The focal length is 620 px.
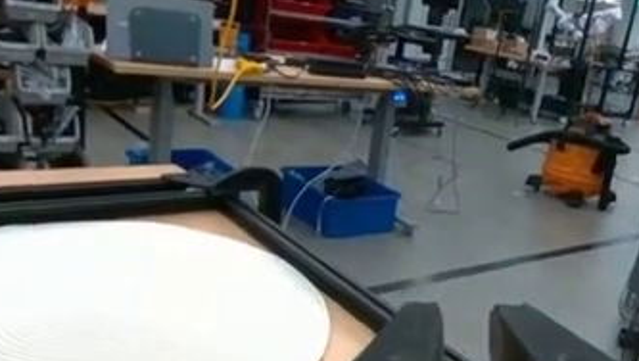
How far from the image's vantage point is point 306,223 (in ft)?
9.903

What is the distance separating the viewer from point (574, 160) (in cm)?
382.4

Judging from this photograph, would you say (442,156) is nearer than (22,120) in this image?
No

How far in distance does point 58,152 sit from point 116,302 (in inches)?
70.40

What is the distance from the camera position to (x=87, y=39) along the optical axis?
85.89 inches

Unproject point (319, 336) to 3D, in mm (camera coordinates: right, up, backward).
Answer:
(1, -128, -506)

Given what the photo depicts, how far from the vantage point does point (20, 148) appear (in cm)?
211.3

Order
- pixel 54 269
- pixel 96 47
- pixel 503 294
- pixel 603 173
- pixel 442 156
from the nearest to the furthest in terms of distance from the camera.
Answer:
pixel 54 269, pixel 96 47, pixel 503 294, pixel 603 173, pixel 442 156

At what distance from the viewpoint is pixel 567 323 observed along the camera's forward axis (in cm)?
234.5

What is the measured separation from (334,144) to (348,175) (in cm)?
104.1

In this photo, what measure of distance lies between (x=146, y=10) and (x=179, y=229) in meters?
1.746

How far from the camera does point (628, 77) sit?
15.982 ft

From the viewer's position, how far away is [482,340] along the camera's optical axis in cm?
217.1

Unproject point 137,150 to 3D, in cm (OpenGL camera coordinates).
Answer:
(-83.8, 13.5, -306.7)

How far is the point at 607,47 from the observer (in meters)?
4.820

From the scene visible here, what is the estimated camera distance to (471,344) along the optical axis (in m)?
2.150

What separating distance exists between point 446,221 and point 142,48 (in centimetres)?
178.8

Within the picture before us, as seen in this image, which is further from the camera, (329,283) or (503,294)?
(503,294)

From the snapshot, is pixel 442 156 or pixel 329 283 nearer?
pixel 329 283

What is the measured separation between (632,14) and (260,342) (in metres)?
5.192

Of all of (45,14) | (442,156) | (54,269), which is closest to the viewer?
(54,269)

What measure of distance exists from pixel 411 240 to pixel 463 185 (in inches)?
45.30

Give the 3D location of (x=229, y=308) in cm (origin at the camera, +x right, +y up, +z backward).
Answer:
(-7.4, -10.9, -53.8)
